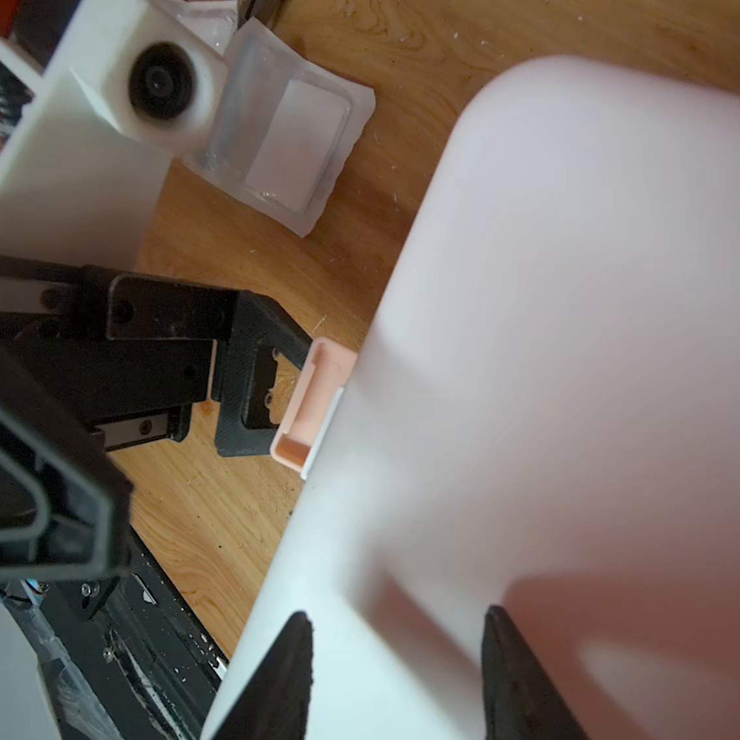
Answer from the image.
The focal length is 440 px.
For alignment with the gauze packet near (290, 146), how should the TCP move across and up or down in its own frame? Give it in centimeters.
In the gripper frame, pointing the fingers straight at the gauze packet near (290, 146) calls for a shift of 7.7 centimeters left and 8.9 centimeters up.

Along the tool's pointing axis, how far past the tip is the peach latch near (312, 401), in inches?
Along the tool axis, the peach latch near (312, 401) sits beyond the tool tip by 2.6 inches.

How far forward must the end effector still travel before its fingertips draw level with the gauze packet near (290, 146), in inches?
Along the gripper's pointing direction, the gauze packet near (290, 146) lies ahead of the fingertips by 10.8 inches.

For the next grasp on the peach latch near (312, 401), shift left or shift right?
With respect to the fingers, the peach latch near (312, 401) is located on the left.

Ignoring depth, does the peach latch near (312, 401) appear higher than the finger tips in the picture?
Yes.

